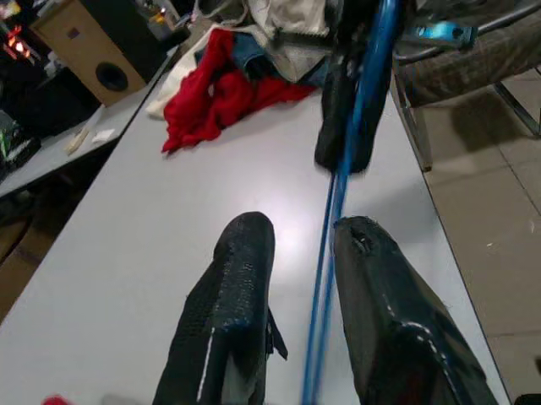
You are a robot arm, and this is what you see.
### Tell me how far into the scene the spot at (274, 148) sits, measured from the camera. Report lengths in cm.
Roughly 53.0 cm from the viewpoint.

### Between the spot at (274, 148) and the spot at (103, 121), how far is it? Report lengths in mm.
Around 752 mm, point to point.

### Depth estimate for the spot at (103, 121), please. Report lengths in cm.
I'd say 104.3 cm.

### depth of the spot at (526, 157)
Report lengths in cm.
I'd say 103.9 cm.

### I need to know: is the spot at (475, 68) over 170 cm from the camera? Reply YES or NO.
NO

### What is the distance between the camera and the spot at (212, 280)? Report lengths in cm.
Somewhere near 6.7 cm.

